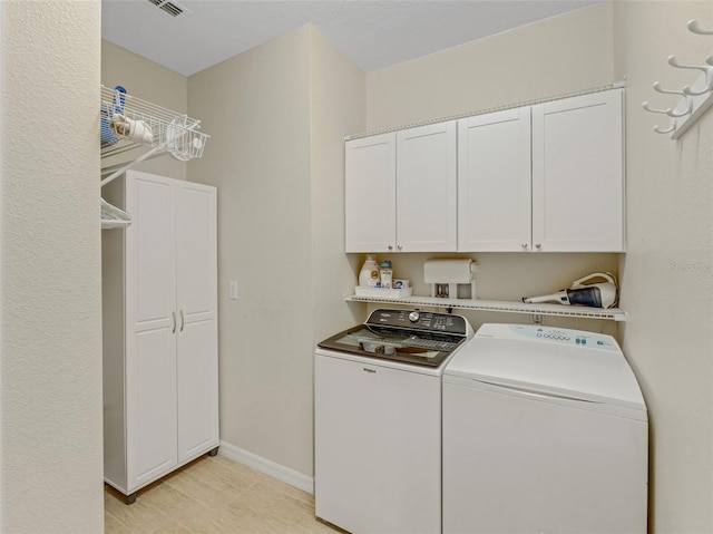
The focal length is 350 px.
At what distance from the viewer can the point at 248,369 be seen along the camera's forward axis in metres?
2.32

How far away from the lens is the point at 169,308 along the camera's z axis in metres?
2.10

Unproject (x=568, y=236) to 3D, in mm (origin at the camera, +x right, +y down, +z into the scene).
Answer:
(1042, -148, 1720)

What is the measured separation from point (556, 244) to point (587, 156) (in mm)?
434

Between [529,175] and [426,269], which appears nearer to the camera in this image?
[529,175]

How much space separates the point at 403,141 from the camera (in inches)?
84.0

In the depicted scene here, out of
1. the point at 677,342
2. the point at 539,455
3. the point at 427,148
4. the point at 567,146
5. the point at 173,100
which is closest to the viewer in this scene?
the point at 677,342

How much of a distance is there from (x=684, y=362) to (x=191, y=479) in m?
2.47

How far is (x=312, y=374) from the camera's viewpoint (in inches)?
81.0

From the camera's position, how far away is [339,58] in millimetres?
2279

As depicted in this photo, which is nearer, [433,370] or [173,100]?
[433,370]

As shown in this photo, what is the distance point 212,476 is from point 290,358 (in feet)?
2.94

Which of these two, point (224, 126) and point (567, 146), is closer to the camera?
point (567, 146)

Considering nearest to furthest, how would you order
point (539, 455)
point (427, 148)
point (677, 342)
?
point (677, 342), point (539, 455), point (427, 148)

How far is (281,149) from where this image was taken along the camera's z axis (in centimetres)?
215

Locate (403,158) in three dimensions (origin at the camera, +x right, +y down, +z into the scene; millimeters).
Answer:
(288, -657, 2131)

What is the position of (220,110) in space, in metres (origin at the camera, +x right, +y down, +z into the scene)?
(-0.95, -1.09, 2.44)

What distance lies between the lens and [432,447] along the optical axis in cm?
152

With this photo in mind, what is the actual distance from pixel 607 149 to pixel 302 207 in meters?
1.56

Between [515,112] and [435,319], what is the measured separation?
120cm

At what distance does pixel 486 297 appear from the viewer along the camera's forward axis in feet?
7.16

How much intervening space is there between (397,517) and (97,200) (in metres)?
1.72

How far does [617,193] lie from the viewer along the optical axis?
161cm
